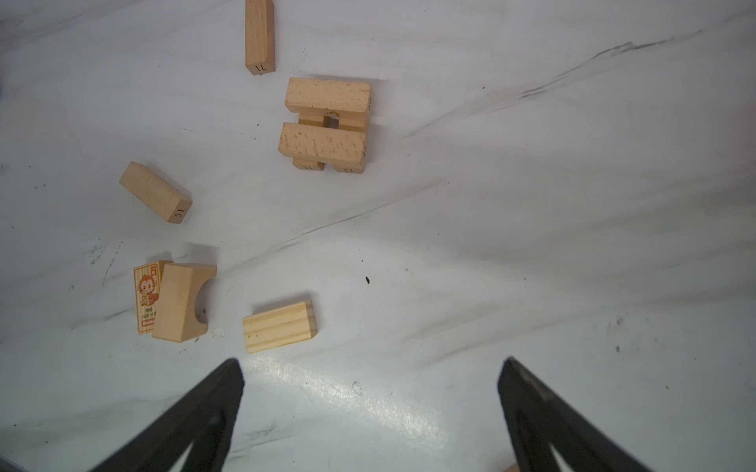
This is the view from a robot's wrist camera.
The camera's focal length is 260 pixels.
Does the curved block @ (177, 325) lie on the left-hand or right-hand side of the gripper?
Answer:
left
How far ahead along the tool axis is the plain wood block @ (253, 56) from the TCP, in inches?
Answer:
9.5 inches
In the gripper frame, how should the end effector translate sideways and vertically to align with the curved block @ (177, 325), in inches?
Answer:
left by 6.3 inches, then down by 3.4 inches
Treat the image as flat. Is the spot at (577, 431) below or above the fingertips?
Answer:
below
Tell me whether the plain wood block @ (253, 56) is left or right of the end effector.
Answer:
left
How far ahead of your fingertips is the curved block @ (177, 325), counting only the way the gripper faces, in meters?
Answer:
0.103 meters
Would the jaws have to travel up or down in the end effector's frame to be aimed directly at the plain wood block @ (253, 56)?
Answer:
up
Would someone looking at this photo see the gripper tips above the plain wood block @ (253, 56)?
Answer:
no
